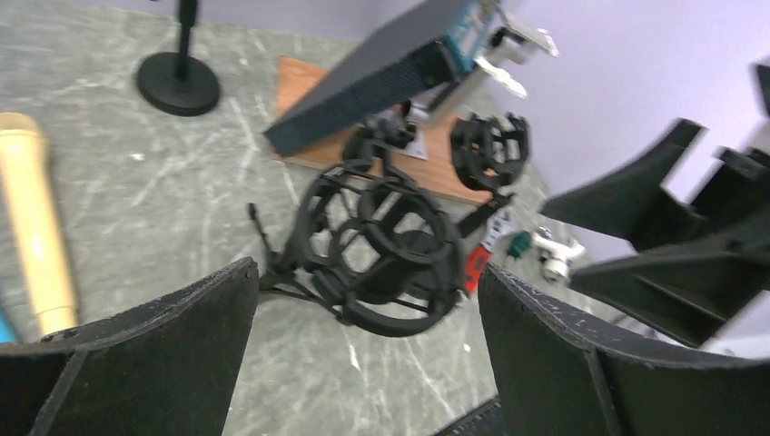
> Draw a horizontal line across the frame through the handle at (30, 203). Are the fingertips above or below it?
below
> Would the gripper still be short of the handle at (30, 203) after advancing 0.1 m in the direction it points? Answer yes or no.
yes
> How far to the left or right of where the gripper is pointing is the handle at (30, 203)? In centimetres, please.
33.2 left
